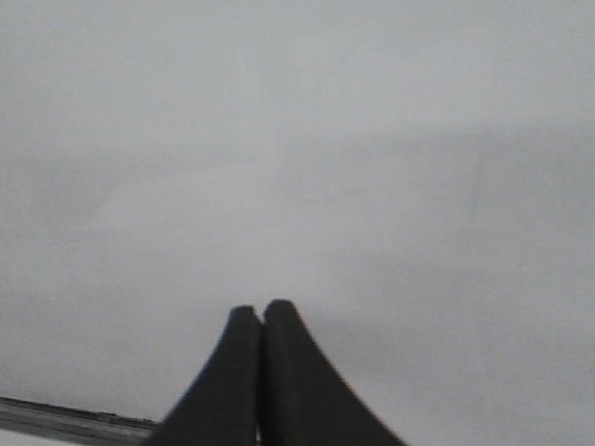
The depth of pixel column 463, row 38 is 157 millimeters.
In this image, the depth of pixel column 226, row 193 is roughly 215 millimeters.
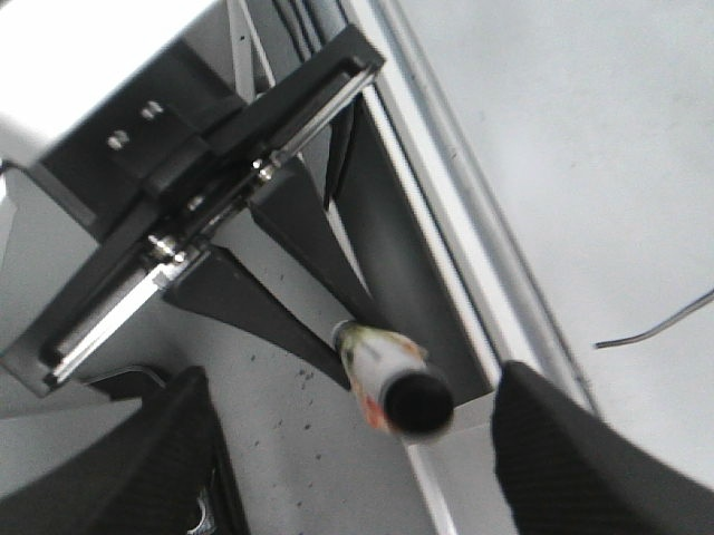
The depth of pixel column 3, row 482 is 530 millimeters.
In this image, the depth of pixel column 627, row 210 is roughly 219 millimeters.
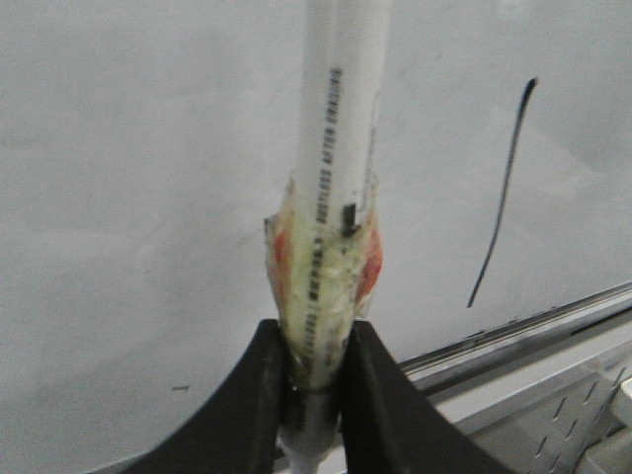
The depth of pixel column 185, row 134 is 123 millimeters.
In this image, the depth of pixel column 300, row 450 is roughly 114 millimeters.
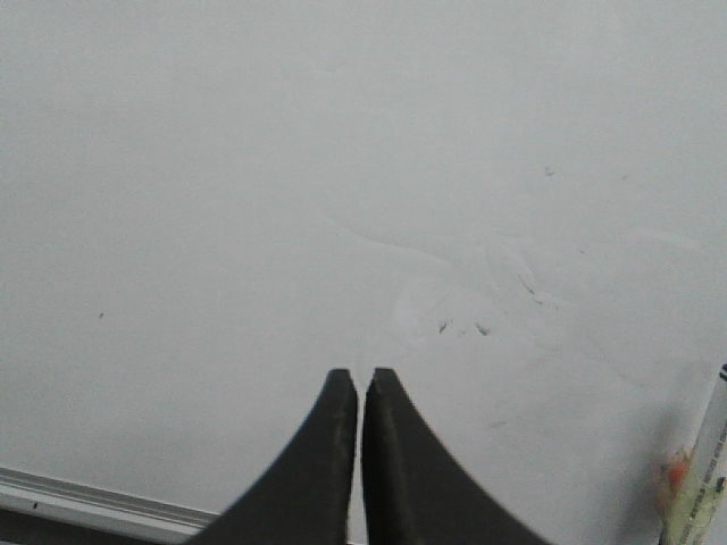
The depth of pixel column 324, row 207 is 236 millimeters.
In this image, the depth of pixel column 560, row 439 is roughly 259 millimeters.
